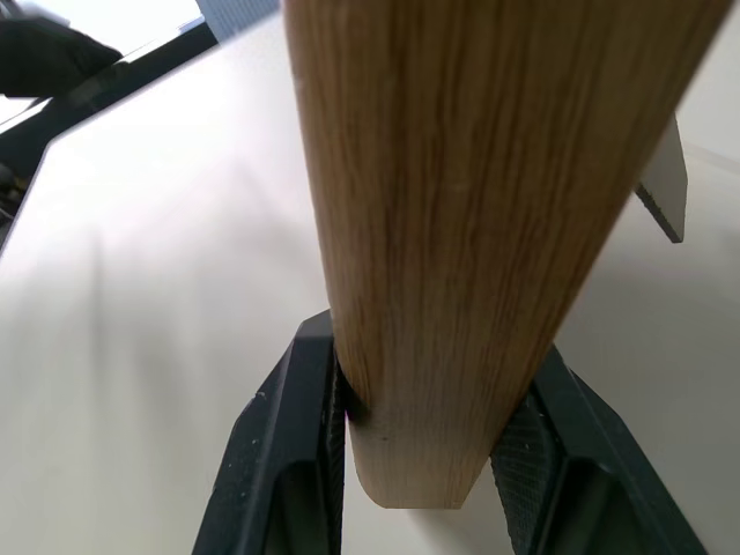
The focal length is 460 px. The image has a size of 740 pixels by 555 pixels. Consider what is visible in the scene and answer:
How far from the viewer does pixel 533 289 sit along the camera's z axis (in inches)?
2.04

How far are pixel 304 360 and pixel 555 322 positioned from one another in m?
0.035

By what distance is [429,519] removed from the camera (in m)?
0.104

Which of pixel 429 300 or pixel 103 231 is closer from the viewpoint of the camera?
pixel 429 300

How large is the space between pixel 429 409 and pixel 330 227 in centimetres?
3.3

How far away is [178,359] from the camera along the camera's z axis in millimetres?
206

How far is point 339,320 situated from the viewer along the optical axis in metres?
0.059

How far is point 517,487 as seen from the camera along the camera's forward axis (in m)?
0.068

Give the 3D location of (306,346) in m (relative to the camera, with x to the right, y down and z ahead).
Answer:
(-0.009, 0.011, 0.070)

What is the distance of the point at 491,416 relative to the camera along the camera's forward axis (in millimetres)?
68

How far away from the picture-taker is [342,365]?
67mm

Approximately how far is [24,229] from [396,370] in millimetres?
467

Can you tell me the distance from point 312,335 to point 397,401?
0.017 m

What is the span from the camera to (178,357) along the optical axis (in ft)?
0.677

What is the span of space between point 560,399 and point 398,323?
0.087ft

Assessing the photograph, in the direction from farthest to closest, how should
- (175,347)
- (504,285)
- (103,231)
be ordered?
(103,231) → (175,347) → (504,285)

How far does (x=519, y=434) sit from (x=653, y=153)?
42mm

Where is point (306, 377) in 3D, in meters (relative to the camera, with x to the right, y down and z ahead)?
(-0.008, 0.015, 0.065)

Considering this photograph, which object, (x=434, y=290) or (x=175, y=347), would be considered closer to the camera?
(x=434, y=290)

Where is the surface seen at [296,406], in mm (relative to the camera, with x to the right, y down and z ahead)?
(-9, 18, 60)

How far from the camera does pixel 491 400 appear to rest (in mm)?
65

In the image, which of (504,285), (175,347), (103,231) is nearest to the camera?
(504,285)
